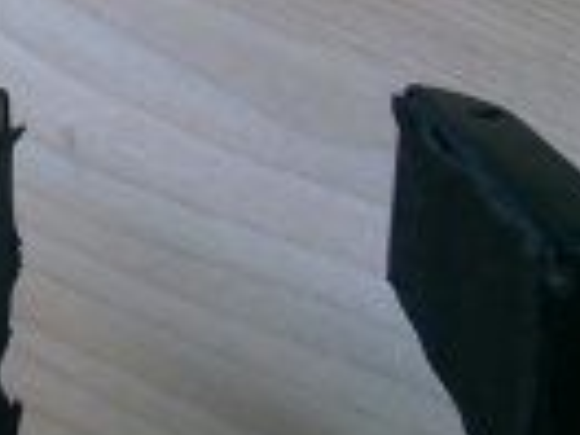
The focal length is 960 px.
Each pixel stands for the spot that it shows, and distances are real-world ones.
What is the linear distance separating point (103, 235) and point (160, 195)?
1.2 centimetres

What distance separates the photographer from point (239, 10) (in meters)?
0.174

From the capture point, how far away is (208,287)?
6.08 inches

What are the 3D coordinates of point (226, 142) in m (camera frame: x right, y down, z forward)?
(-0.011, -0.013, 0.164)

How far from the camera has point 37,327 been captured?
15.0 cm

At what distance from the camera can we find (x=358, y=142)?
0.543ft

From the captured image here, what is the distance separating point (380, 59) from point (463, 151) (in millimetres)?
84

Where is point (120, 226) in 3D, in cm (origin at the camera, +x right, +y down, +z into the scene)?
(-2.8, 0.1, 15.7)

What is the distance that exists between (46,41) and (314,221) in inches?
2.30

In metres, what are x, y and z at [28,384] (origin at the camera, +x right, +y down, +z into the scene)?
(-0.040, 0.026, 0.146)

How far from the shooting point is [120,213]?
0.518 ft

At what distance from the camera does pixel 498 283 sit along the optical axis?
0.274 feet

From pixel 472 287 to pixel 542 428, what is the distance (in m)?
0.013

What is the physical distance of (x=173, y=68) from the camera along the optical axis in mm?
168

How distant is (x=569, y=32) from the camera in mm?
177

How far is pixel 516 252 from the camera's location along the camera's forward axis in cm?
8.0
